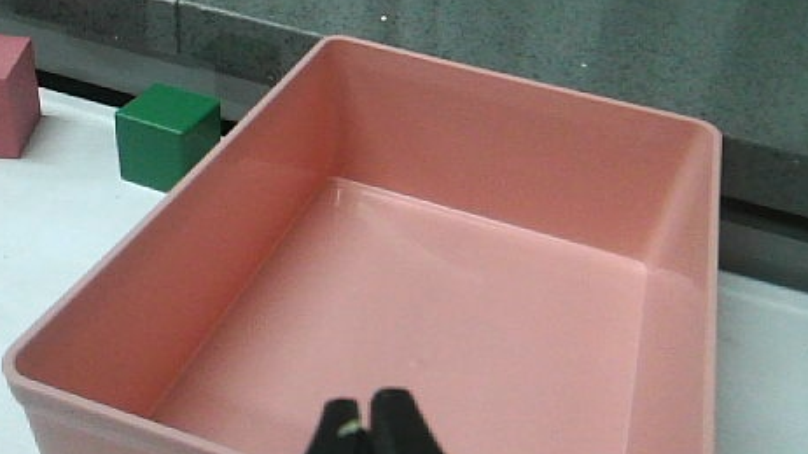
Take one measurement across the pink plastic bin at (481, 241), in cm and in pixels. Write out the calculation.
Real span: about 24.6 cm
Opposite edges: (78, 283), (712, 374)
Span in pixels = sqrt((712 - 78)^2 + (374 - 283)^2) = 640 px
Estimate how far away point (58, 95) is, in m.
0.64
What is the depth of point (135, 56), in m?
0.60
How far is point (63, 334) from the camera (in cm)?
32.4
